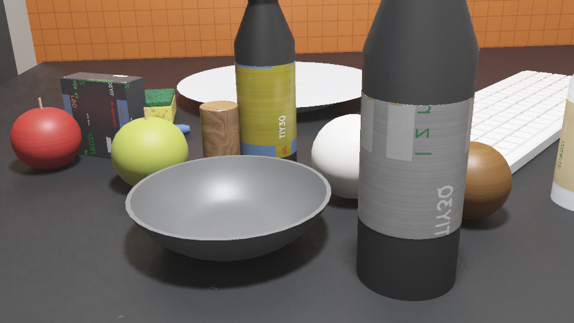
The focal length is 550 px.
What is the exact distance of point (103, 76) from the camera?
20.82 inches

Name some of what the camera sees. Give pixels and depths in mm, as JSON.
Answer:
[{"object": "box", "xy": [102, 107], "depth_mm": 521}, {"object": "cylinder", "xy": [220, 129], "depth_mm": 470}, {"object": "bowl", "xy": [229, 206], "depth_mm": 423}]

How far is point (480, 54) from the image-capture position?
100.5 centimetres

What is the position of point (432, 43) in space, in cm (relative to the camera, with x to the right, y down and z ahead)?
(6.9, -5.6, 26.4)

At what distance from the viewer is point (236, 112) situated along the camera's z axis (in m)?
0.48

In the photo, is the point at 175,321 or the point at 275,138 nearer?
the point at 175,321

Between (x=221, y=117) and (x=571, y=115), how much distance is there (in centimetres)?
27.0

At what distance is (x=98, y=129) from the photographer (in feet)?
1.75

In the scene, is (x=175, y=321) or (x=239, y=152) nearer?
(x=175, y=321)

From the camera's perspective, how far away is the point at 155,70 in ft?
3.07

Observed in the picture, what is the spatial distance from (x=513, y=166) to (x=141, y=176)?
31.5 centimetres

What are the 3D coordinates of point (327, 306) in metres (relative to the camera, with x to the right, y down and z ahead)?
(0.023, 0.082, 0.311)

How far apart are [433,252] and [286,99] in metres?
0.22

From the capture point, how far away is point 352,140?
406 mm

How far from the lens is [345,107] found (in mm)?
695

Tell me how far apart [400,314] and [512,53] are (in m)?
0.84

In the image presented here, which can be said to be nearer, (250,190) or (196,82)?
(250,190)

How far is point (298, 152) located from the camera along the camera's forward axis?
544 millimetres
